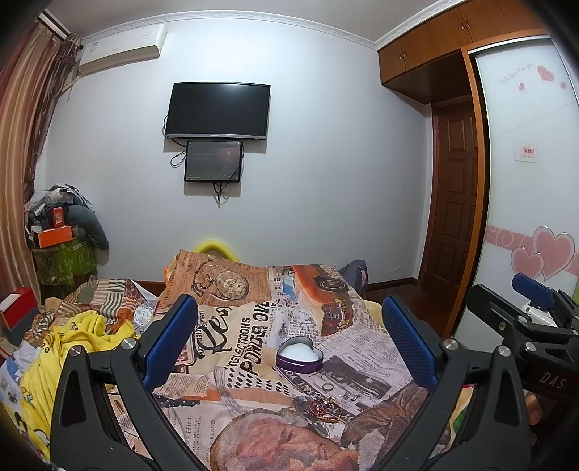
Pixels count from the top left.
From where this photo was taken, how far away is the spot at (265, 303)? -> The camera is 63.5 centimetres from the spot at (265, 303).
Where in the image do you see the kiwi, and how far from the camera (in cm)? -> I'd need a view that shows the kiwi, and this one doesn't.
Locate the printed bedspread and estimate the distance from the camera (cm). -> (253, 326), 54.1 centimetres
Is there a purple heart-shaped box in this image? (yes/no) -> Yes
